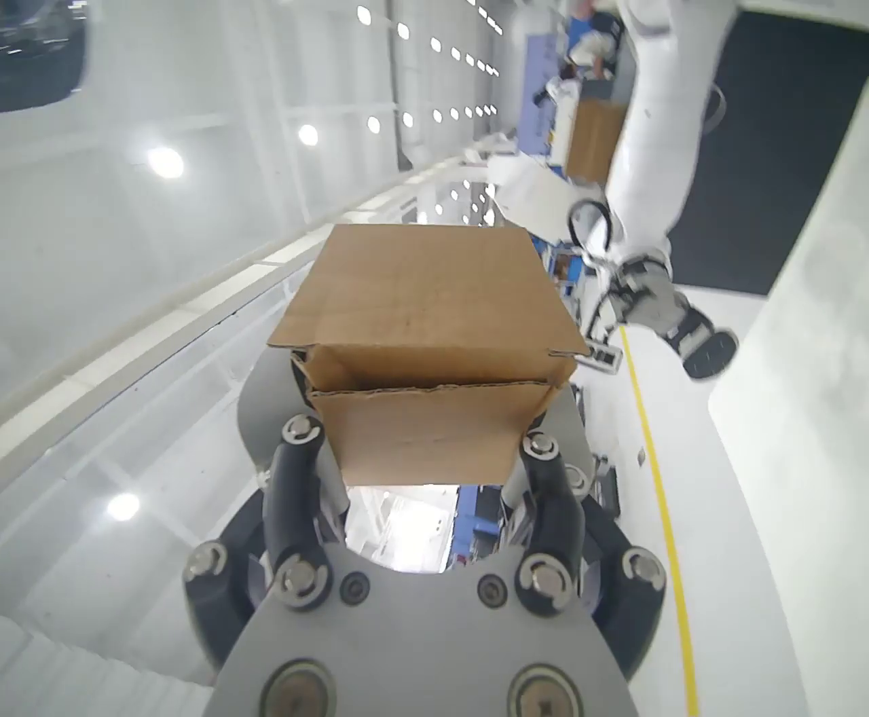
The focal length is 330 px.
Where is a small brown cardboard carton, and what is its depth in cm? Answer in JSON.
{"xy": [430, 344], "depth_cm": 8.2}
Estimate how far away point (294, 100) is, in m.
5.357
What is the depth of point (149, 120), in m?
3.787
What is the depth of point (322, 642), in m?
0.051
